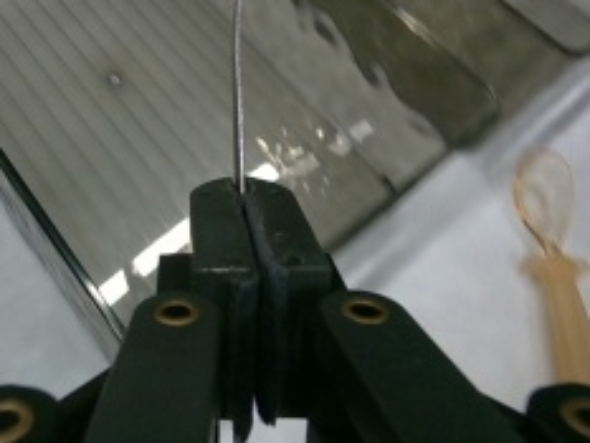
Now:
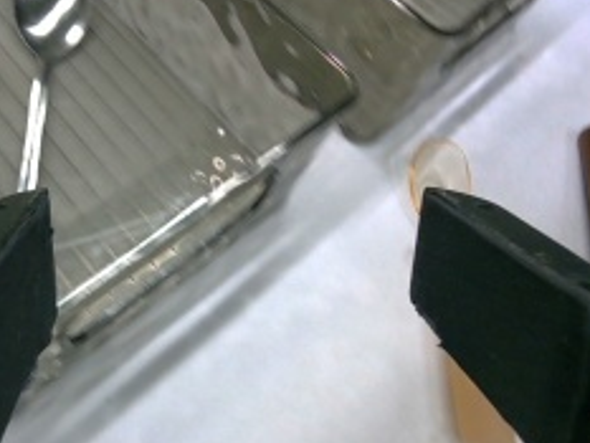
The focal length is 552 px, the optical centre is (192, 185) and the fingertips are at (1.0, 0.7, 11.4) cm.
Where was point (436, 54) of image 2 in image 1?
[556, 71]
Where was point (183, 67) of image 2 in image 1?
[296, 73]
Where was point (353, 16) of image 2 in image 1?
[474, 32]
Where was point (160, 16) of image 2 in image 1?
[279, 25]
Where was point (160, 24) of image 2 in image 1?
[278, 32]
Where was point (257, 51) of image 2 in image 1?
[384, 66]
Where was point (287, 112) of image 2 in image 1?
[410, 122]
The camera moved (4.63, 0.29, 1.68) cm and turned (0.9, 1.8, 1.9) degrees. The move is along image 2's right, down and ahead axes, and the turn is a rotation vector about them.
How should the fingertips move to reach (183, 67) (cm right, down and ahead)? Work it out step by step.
Same point in image 1: (296, 73)
Lens distortion: small
With the camera's turn undone = (296, 73) rotated by (-0.9, -1.8, -1.9) degrees = (274, 79)
Parallax in x = 274 − 183 = 91 px
Pixels from centre = 274 − 192 = 82 px
Depth = (focal length × move right − pixels from centre × move ahead) / parallax = (552 × 4.63 − 82 × 1.68) / 91 = (2555.76 − 137.76) / 91 = 2418 / 91 = 26.6 cm
Right of the camera = (x − centre x) × depth / focal length = (183 − 192) × 26.6 / 552 = -0.4 cm
Down from the camera = (y − centre y) × depth / focal length = (67 − 185) × 26.6 / 552 = -5.7 cm
Offset = (right, down, depth) − fingertips = (-0.4, -5.7, 26.6) − (1.0, 0.7, 11.4) = (-1.4, -6.4, 15.2) cm
Would the fingertips close on that exact spot? no
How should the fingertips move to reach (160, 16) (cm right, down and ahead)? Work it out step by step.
Same point in image 1: (279, 25)
Lens distortion: small
With the camera's turn undone = (279, 25) rotated by (-0.9, -1.8, -1.9) degrees = (256, 33)
Parallax in x = 256 − 160 = 96 px
Pixels from centre = 256 − 192 = 64 px
Depth = (focal length × move right − pixels from centre × move ahead) / parallax = (552 × 4.63 − 64 × 1.68) / 96 = (2555.76 − 107.52) / 96 = 2448.24 / 96 = 25.5 cm
Right of the camera = (x − centre x) × depth / focal length = (160 − 192) × 25.5 / 552 = -1.5 cm
Down from the camera = (y − centre y) × depth / focal length = (16 − 185) × 25.5 / 552 = -7.8 cm
Offset = (right, down, depth) − fingertips = (-1.5, -7.8, 25.5) − (1.0, 0.7, 11.4) = (-2.5, -8.5, 14.1) cm
Would the fingertips close on that exact spot? no
